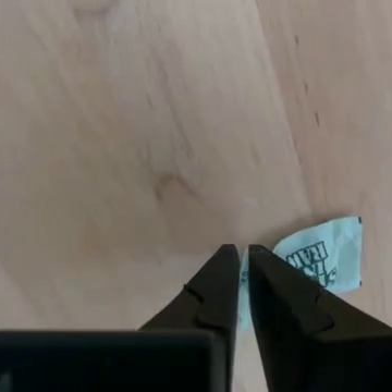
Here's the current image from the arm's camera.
Say how far the tool tip is from the pale green Stevia sachet at pixel [322, 258]. (in cm)
Around 3.0 cm.
